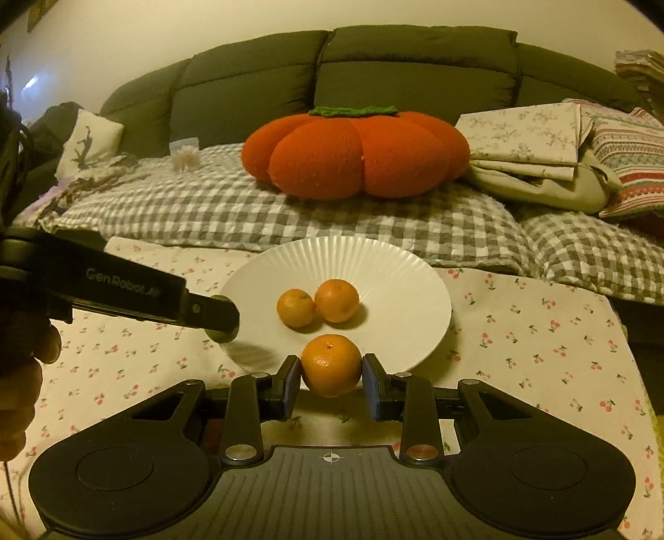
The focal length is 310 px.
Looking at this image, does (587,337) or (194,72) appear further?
(194,72)

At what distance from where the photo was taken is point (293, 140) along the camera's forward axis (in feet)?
1.23

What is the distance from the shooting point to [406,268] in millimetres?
317

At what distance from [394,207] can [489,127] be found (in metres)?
0.36

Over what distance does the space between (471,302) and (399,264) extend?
89 mm

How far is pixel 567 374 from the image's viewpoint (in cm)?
21.9

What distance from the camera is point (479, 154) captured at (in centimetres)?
48.2

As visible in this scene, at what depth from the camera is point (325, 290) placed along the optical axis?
28.6cm

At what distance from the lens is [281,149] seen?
376 mm

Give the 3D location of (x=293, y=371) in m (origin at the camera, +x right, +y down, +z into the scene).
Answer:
(-0.016, 0.033, 0.116)

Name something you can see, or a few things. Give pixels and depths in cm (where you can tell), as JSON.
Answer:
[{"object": "big orange pumpkin cushion", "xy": [357, 152], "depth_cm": 35.7}, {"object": "green fruit", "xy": [222, 335]}, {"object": "cherry-print cloth", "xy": [540, 332], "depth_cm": 26.6}, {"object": "white ribbed plate", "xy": [394, 266], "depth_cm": 32.5}, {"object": "grey checked blanket", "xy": [208, 212], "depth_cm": 44.1}]

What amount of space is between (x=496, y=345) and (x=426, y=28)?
3.040ft

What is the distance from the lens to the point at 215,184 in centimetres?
48.4

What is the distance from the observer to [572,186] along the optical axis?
0.38 m

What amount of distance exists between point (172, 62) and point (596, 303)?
5.331ft

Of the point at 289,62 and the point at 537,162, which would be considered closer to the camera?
the point at 537,162

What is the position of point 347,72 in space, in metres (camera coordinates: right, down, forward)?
(0.040, -0.637, 0.757)

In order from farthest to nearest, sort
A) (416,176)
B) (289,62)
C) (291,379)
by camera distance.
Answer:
1. (289,62)
2. (416,176)
3. (291,379)
